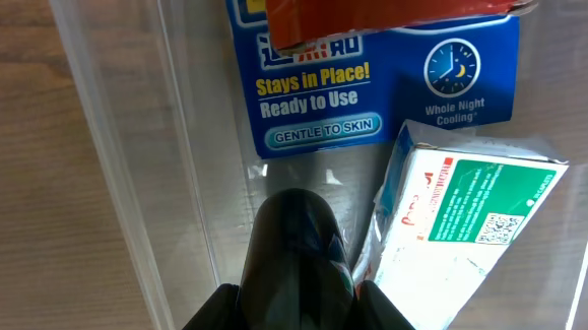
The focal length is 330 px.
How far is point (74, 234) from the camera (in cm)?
18.1
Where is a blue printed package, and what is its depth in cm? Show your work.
Pixel: (334, 95)
Endpoints: (242, 79), (515, 79)
Apparent size = 515 - 242 = 273 px
Physical size: about 9.9 cm
Distance from the camera = focal length * physical size / apparent size = 330 * 9.9 / 273 = 12.0 cm
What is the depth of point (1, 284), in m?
0.193
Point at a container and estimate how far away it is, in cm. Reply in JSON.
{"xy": [190, 181], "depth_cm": 17.0}
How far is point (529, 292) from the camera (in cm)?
19.2
